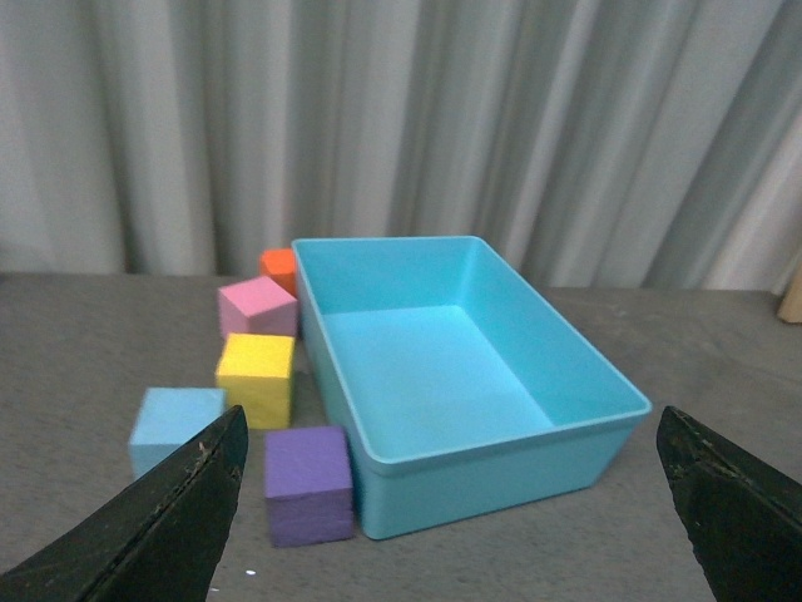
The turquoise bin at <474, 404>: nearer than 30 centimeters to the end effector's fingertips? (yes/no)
No.
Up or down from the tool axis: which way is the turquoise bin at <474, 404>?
Down.
